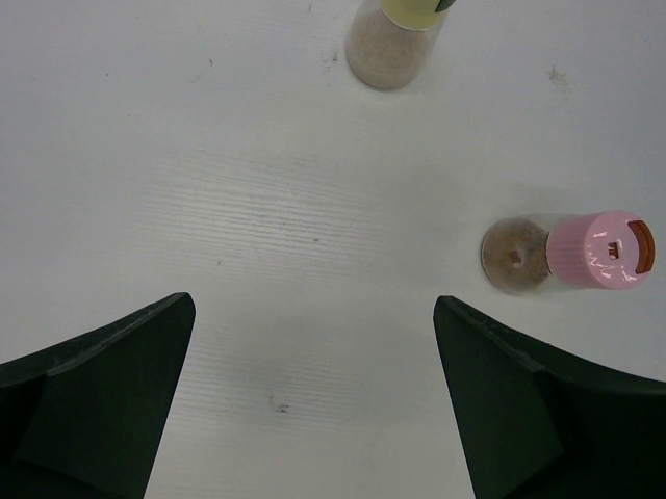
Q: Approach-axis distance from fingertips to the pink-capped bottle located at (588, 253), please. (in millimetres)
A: 65 millimeters
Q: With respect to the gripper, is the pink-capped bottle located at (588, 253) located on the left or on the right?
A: right
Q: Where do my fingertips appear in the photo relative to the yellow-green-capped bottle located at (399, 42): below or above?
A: below
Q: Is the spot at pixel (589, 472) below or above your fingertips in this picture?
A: below
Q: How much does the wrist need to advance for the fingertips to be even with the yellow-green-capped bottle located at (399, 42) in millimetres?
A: 197 millimeters
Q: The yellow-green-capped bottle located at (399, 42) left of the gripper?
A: no
